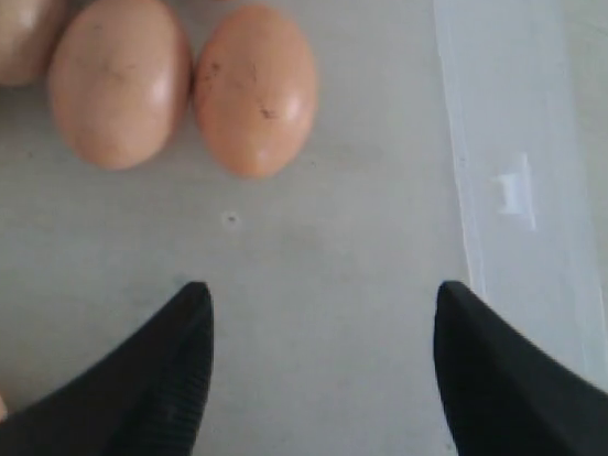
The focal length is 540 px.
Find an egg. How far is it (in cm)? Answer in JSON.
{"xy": [119, 75], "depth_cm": 16.6}
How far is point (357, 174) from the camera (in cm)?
22.9
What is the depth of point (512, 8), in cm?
25.0
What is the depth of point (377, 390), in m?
0.226
